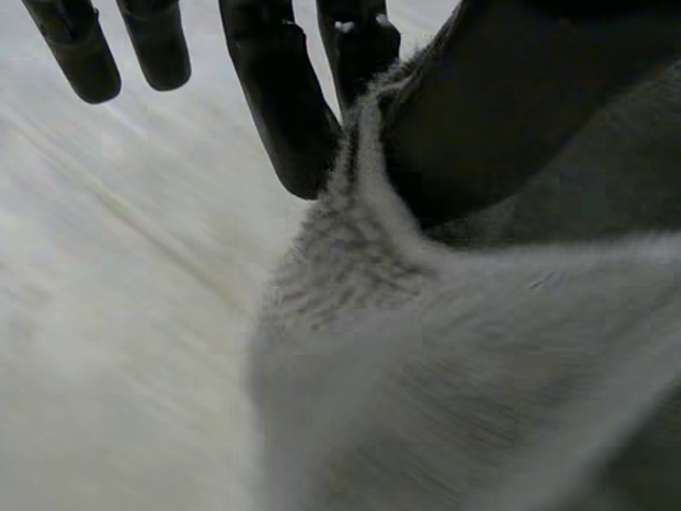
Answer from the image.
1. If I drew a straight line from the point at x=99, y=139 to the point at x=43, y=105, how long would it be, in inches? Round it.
~4 inches
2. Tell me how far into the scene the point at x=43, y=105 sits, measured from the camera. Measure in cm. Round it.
~75 centimetres
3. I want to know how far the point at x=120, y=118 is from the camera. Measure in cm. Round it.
~76 centimetres
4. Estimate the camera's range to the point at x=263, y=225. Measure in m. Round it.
~0.69 metres
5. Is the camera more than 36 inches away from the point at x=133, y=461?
No
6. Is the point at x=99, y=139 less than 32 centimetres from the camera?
No
